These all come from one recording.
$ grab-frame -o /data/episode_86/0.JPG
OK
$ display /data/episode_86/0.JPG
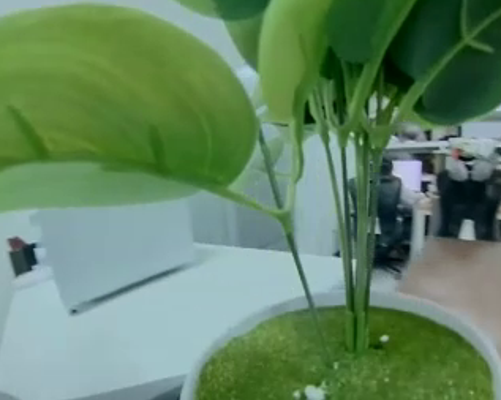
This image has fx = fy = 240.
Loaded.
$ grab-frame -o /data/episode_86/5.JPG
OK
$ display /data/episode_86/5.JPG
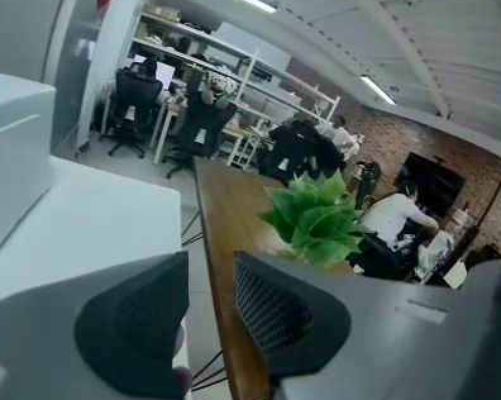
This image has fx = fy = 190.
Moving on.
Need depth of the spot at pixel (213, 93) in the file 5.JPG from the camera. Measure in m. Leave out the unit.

1.54

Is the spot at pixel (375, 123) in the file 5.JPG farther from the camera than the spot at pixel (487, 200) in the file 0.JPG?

Yes

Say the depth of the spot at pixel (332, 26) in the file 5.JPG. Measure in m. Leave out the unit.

2.34

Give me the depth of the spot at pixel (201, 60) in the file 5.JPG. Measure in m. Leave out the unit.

2.41

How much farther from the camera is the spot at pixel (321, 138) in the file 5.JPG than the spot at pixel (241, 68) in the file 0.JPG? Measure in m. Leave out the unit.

1.67

